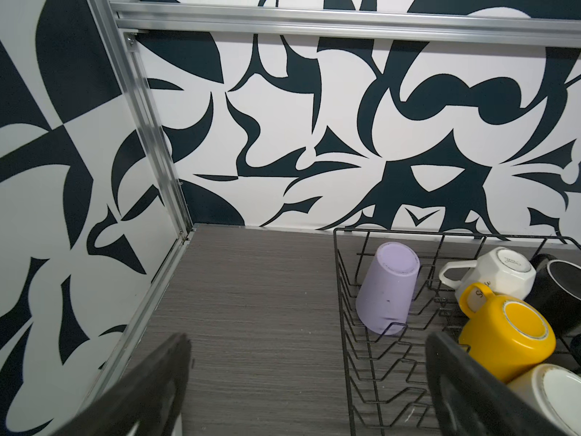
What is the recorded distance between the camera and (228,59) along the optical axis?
1.392 ft

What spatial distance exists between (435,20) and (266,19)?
0.26 metres

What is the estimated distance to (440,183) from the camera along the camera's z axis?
0.54 m

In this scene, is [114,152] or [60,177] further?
[114,152]

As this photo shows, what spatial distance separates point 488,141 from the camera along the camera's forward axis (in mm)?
471

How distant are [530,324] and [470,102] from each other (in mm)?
359

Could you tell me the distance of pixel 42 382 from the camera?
0.36 meters

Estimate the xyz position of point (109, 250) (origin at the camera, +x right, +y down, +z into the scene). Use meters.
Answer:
(-0.314, 0.052, 0.448)

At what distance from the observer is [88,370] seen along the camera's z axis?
424 millimetres

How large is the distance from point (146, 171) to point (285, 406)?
0.48 m

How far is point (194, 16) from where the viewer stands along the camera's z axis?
1.218 feet

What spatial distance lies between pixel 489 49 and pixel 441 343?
20.18 inches

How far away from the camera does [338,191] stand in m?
0.57

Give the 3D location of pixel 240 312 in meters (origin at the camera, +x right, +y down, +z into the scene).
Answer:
(-0.090, 0.162, 0.462)

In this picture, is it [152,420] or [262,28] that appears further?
[262,28]

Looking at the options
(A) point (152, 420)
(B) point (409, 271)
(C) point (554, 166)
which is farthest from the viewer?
(C) point (554, 166)

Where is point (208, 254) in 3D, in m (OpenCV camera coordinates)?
(-0.180, 0.074, 0.560)

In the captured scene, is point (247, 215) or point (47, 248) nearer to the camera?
point (47, 248)

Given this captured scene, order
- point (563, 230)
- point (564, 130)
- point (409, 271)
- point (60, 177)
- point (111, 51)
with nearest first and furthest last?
point (409, 271) → point (60, 177) → point (111, 51) → point (564, 130) → point (563, 230)

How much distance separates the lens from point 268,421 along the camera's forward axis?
34.8cm

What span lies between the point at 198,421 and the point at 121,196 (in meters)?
0.37

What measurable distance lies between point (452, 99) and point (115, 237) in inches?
26.16

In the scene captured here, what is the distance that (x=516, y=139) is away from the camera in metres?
0.46
